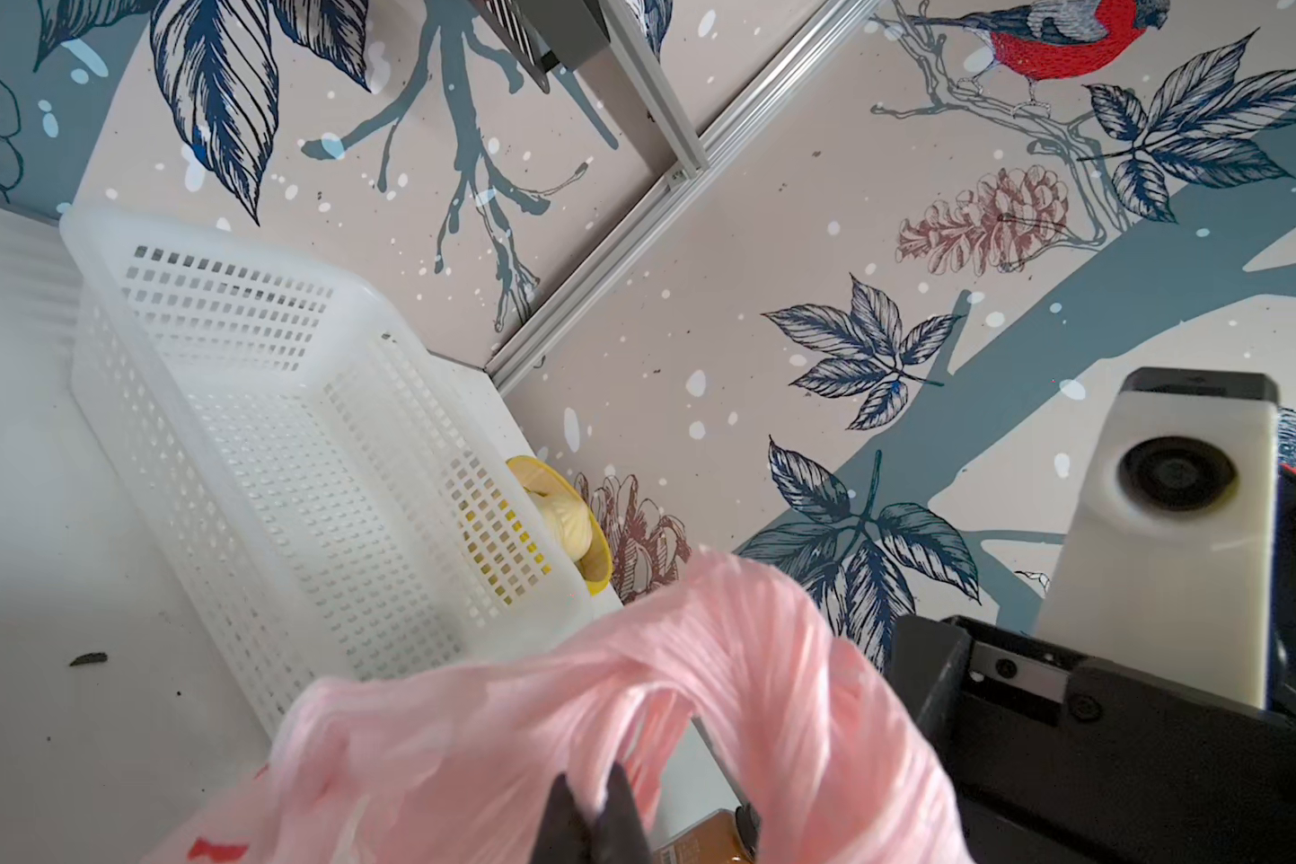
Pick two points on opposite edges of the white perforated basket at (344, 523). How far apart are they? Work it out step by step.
Actual size ≈ 24.6 cm
Edges: (149, 524), (429, 358)
Size in the image = sqrt((429 - 149)^2 + (524 - 358)^2) = 326 px
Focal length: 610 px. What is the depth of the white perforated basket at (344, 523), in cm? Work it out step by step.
Distance = focal length * actual size / size in the image = 610 * 24.6 / 326 = 46.0 cm
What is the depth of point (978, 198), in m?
0.699
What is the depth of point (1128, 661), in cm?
15.7
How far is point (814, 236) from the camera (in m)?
0.784
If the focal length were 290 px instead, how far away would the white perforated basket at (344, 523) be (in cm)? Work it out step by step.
Distance = focal length * actual size / size in the image = 290 * 24.6 / 326 = 21.9 cm
